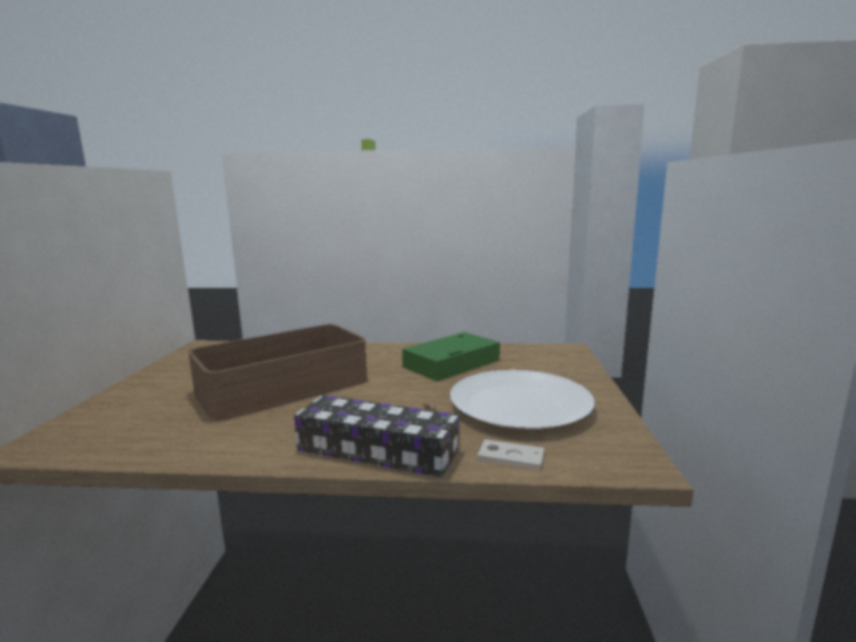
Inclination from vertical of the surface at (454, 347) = 89 degrees
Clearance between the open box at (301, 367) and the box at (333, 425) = 138 mm
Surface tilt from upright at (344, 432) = 0 degrees
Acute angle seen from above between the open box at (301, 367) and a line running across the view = 36 degrees
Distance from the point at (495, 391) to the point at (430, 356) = 169 mm
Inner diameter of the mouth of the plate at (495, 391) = 260 mm
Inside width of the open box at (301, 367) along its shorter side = 169 mm
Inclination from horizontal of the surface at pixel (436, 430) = 1 degree
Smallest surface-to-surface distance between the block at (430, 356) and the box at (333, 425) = 259 mm
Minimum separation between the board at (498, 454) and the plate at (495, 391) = 33 mm
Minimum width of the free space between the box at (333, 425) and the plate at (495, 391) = 69 mm
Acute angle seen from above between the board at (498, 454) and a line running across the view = 19 degrees
